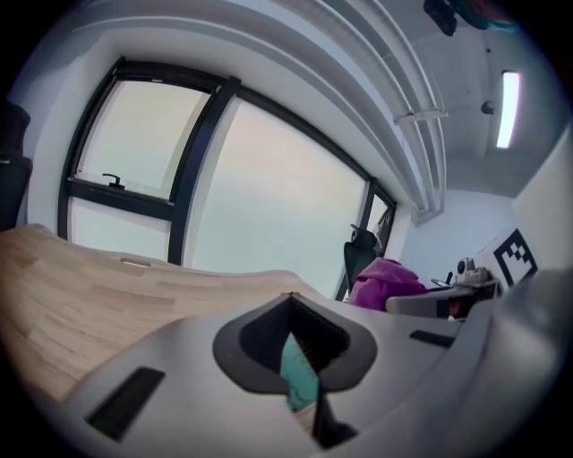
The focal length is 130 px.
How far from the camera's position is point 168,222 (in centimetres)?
58.8

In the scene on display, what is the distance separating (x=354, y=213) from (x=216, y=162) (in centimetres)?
134.5

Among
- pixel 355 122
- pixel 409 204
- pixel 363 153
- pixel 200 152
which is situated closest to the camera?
pixel 200 152

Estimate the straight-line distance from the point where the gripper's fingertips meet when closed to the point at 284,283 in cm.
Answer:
46.0

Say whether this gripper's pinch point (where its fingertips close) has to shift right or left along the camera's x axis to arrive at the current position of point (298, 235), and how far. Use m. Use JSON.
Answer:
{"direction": "right", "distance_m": 0.100}

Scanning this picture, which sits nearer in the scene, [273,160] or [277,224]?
[273,160]

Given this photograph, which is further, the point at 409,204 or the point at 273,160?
the point at 409,204

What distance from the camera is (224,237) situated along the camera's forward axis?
32.70 inches

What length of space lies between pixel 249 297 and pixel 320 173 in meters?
1.03

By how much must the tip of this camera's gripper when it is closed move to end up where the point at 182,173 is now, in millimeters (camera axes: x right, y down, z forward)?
(-525, -326, 445)

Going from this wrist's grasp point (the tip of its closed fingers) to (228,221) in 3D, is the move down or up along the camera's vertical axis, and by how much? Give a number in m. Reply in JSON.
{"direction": "up", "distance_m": 0.097}

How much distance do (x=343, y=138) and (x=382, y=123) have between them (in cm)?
34.0

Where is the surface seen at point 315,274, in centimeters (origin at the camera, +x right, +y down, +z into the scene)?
(30.0, 45.8, 128.6)

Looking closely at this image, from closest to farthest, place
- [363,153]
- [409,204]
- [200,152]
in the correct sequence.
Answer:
1. [200,152]
2. [363,153]
3. [409,204]

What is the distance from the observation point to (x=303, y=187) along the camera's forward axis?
3.340ft

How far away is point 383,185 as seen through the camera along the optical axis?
1.39 metres

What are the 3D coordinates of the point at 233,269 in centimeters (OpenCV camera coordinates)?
(-36.6, 29.3, 89.4)

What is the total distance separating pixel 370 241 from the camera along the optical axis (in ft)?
3.05

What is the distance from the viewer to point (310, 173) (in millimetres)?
1019

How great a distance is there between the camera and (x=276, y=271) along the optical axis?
63.1 cm

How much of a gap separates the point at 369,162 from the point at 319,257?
101.8cm

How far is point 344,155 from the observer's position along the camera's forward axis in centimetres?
106.6

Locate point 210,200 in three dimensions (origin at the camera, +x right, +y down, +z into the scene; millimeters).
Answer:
(-450, -166, 749)

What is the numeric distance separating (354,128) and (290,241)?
3.108ft

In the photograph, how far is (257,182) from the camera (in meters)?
0.85

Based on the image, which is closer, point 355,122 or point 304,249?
point 355,122

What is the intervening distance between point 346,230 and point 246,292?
1.23 meters
